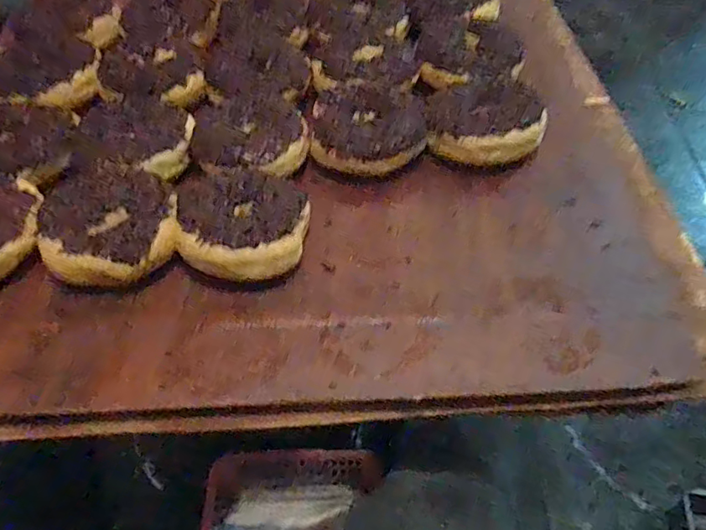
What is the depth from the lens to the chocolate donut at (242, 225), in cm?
37.4
